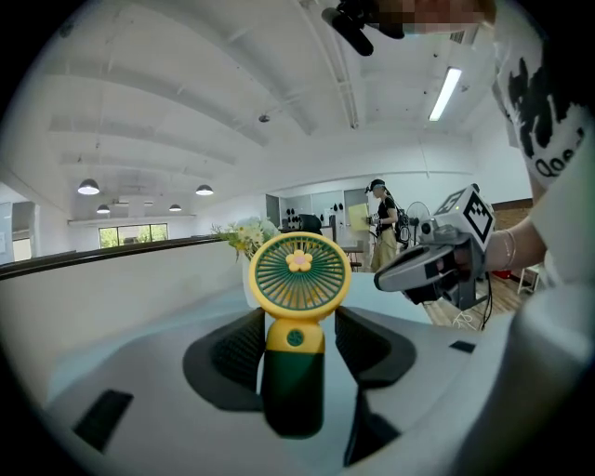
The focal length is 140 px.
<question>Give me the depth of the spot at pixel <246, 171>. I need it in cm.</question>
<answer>409 cm</answer>
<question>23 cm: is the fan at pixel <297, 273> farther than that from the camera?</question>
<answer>no</answer>
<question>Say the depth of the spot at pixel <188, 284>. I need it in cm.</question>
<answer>46 cm</answer>
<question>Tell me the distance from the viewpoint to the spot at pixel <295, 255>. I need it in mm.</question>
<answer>102 mm</answer>
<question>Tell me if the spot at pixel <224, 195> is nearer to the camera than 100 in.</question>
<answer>no</answer>
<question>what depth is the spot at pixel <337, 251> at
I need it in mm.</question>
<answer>105 mm</answer>
